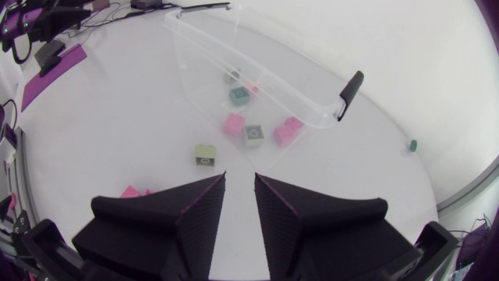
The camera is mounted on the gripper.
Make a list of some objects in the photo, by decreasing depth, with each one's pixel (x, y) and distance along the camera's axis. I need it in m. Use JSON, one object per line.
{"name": "small green object", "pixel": [204, 154], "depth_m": 0.252}
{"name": "teal toy block", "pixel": [227, 77], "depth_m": 0.211}
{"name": "pink toy block", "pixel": [129, 192], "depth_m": 0.196}
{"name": "pink toy block", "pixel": [252, 88], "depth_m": 0.173}
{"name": "clear plastic bin", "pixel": [244, 62], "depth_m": 0.156}

